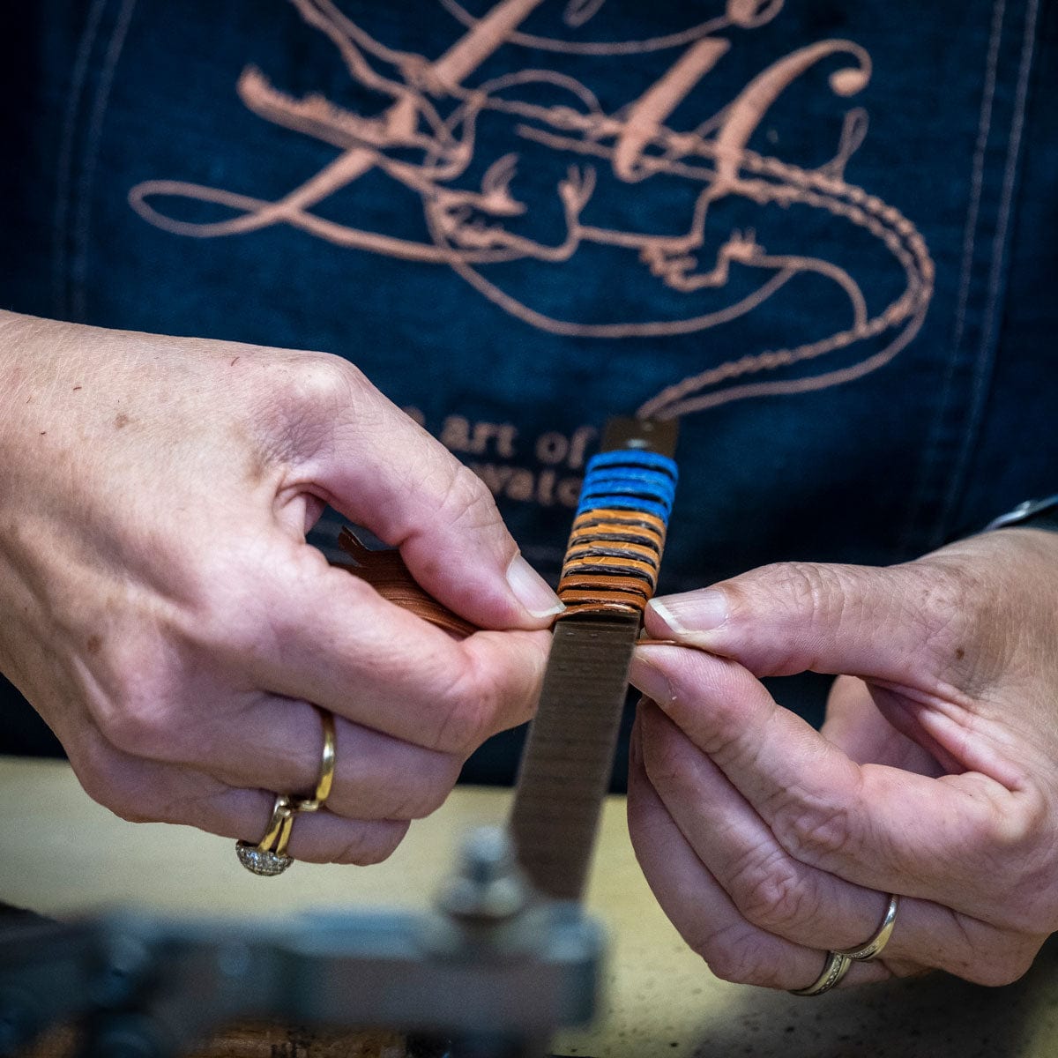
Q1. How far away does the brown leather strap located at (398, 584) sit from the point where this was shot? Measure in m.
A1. It's 0.427 m away.

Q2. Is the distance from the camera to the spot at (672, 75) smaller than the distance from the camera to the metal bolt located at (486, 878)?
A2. no

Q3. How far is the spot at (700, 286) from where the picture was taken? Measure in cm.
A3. Estimated at 53.8 cm.

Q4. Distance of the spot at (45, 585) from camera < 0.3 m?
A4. no

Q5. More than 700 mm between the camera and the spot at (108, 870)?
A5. no

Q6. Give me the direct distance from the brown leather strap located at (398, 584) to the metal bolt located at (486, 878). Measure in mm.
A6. Best guess: 149 mm.

